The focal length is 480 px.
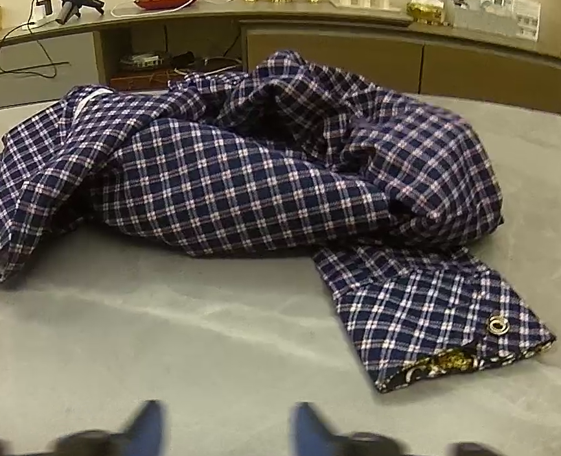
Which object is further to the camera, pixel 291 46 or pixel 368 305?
pixel 291 46

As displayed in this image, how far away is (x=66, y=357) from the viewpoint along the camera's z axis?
21.2 cm

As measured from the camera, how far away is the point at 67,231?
0.30 meters

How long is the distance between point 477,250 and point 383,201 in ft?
0.32

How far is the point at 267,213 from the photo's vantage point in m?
0.24

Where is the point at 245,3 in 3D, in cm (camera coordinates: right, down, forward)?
(-10.9, -82.8, 163.4)

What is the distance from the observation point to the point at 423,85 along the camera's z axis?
1554 mm

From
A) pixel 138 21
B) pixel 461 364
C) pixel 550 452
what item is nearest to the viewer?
pixel 550 452

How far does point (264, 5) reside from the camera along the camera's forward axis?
1600mm

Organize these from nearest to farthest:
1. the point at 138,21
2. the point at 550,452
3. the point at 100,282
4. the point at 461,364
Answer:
the point at 550,452
the point at 461,364
the point at 100,282
the point at 138,21

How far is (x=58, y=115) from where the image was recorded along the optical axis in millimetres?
289

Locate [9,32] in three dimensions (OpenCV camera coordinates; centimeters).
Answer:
(-98.9, -79.2, 152.3)

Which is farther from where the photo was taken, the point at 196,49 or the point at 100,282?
the point at 196,49

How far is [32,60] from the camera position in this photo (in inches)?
57.92

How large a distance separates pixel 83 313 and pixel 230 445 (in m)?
0.12

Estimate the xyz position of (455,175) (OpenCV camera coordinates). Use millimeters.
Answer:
(94, -31, 249)

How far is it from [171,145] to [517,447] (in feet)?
0.73

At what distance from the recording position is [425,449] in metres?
0.17

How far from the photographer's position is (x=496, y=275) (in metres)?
0.24

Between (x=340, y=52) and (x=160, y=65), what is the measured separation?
63.8 cm

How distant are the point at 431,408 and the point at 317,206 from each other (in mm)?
110

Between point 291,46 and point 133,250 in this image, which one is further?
point 291,46

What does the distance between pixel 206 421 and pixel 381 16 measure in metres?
1.55
